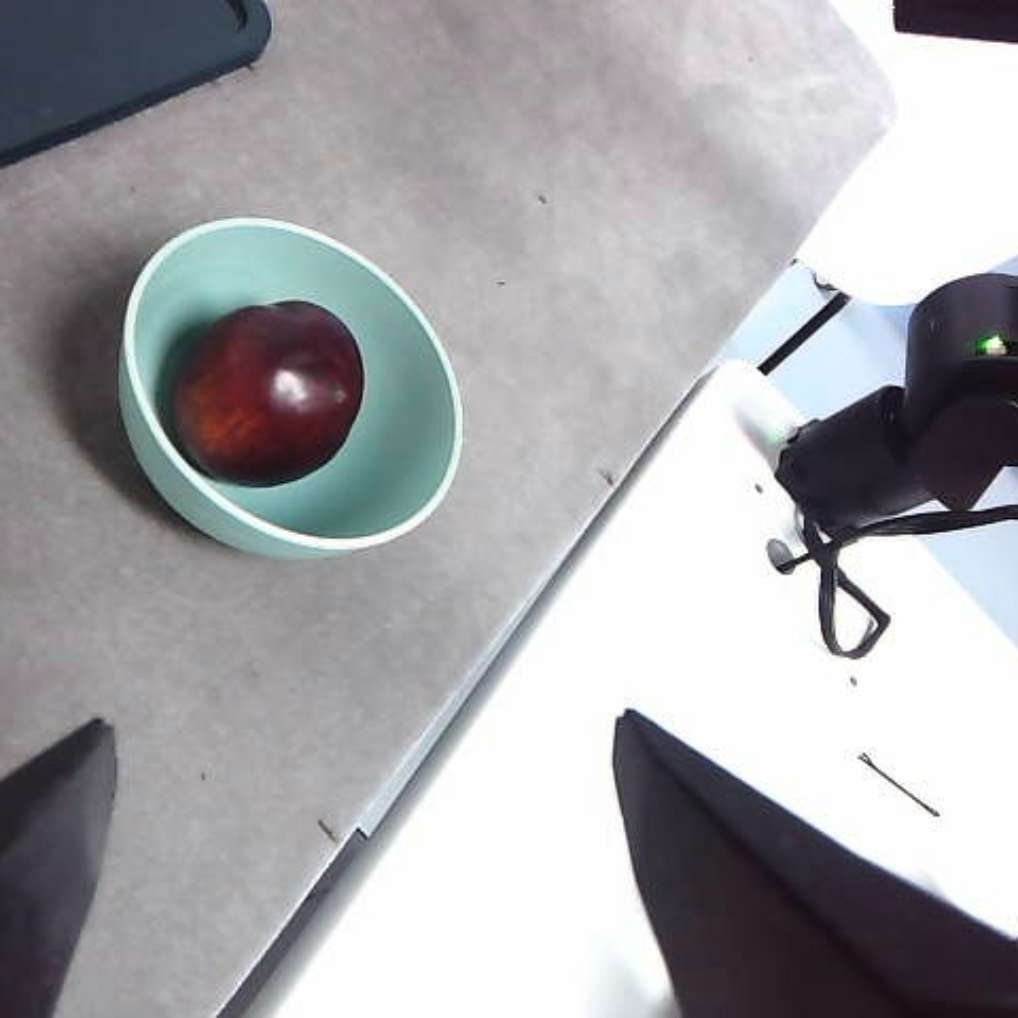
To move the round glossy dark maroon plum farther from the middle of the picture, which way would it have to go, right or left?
Left
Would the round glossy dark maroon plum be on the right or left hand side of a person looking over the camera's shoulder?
Left
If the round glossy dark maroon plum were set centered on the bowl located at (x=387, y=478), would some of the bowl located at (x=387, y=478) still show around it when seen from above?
Yes
